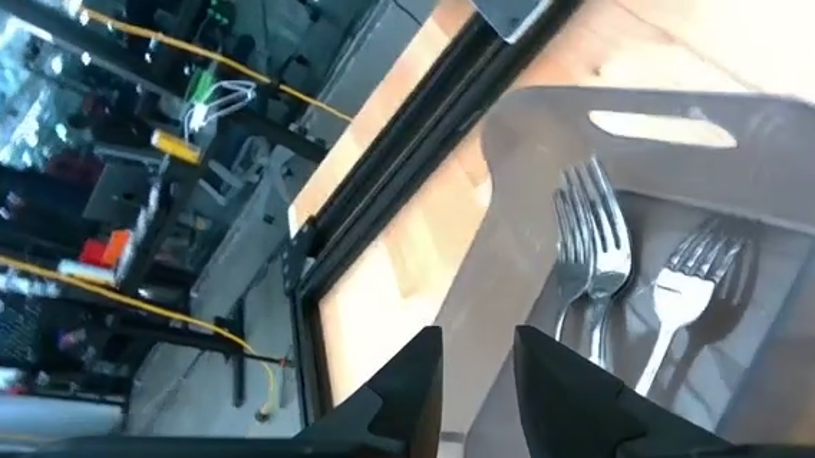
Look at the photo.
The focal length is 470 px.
Which way does the grey tray located at 799,227 travel if it's shoved outward, away from the photo's middle, left or right?

right

If the handle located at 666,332 is the target, is a rightward correction in the camera view the wrong move?

no

If this photo were printed and then turned round through a half circle, which side would the handle be on, left or right?

left

